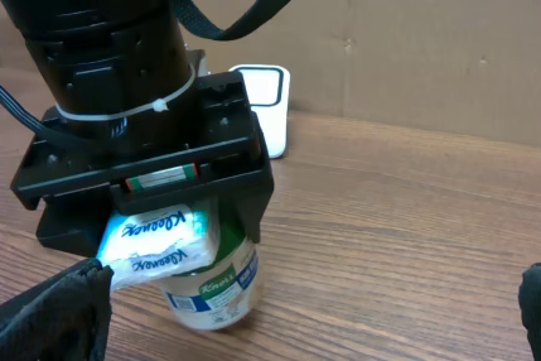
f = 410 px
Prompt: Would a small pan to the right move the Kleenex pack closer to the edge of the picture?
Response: yes

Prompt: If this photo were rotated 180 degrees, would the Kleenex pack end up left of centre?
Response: no

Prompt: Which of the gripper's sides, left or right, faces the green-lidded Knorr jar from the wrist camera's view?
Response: left

